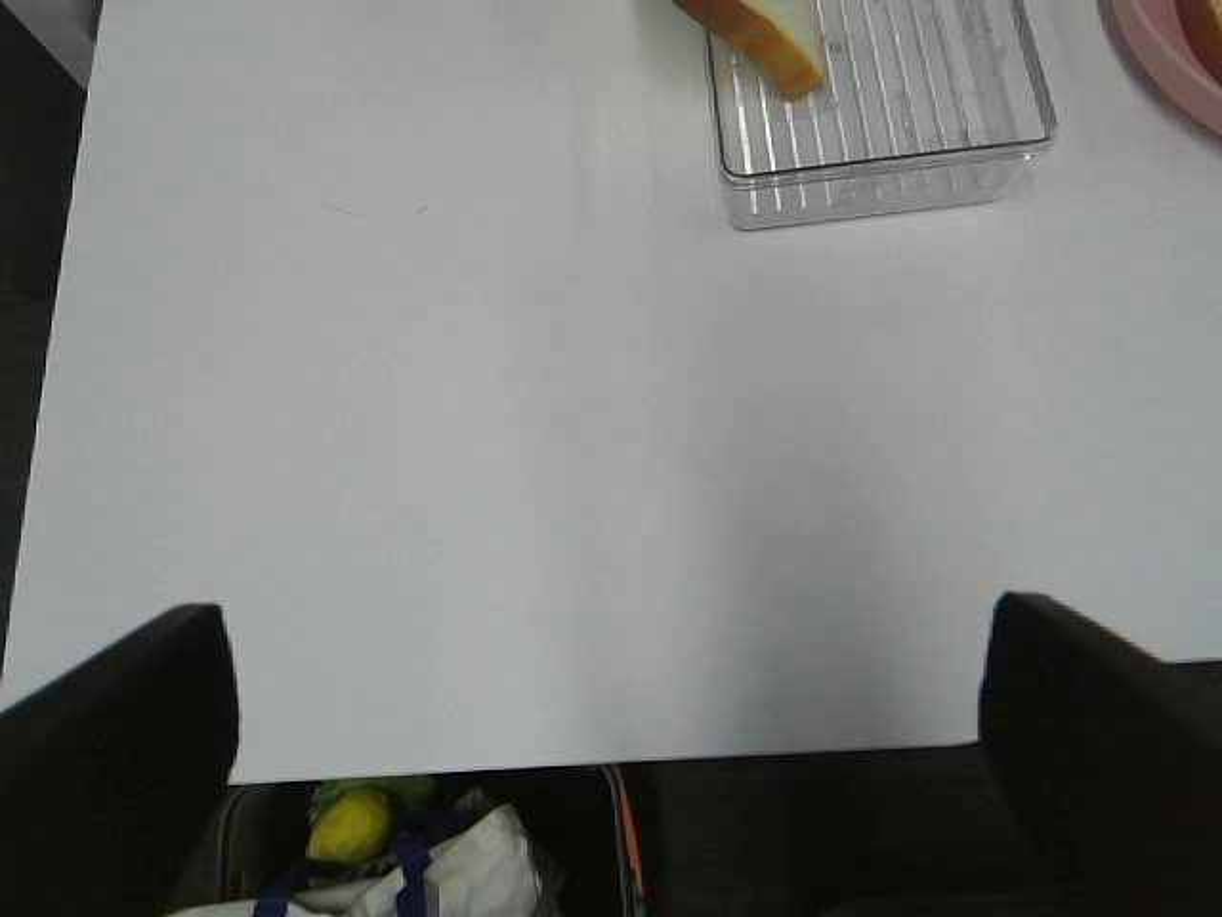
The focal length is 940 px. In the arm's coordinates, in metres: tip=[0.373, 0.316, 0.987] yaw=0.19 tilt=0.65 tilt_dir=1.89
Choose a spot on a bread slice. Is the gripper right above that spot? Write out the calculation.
Bread slice: pixel (774, 33)
Spot straight below the gripper: (656, 682)
Offset right in the picture ~ 0.052 m
Offset up in the picture ~ 0.266 m
Picture right, in the arm's axes = (cos(yaw), sin(yaw)) = (cos(0.19), sin(0.19)) = (0.982, 0.189)
Picture up, in the arm's axes = (-sin(yaw), cos(yaw)) = (-0.189, 0.982)
Move = offset right * picture right + offset up * picture up = 0.052 * (0.982, 0.189) + 0.266 * (-0.189, 0.982) = (0.001, 0.271) m
Goal = tip + move = (0.373, 0.316) + (0.001, 0.271) = (0.374, 0.587) m
Length of the move = sqrt(0.001**2 + 0.271**2) = 0.271 m
Lined up (within 0.02 m)? 0.271 >= 0.02, so no
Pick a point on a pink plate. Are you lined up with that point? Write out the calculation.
Pink plate: pixel (1152, 29)
Spot straight below the gripper: (656, 682)
Offset right in the picture ~ 0.213 m
Offset up in the picture ~ 0.269 m
Picture right, in the arm's axes = (cos(yaw), sin(yaw)) = (cos(0.19), sin(0.19)) = (0.982, 0.189)
Picture up, in the arm's axes = (-sin(yaw), cos(yaw)) = (-0.189, 0.982)
Move = offset right * picture right + offset up * picture up = 0.213 * (0.982, 0.189) + 0.269 * (-0.189, 0.982) = (0.158, 0.304) m
Goal = tip + move = (0.373, 0.316) + (0.158, 0.304) = (0.531, 0.620) m
Length of the move = sqrt(0.158**2 + 0.304**2) = 0.343 m
Lined up (within 0.02 m)? 0.343 >= 0.02, so no
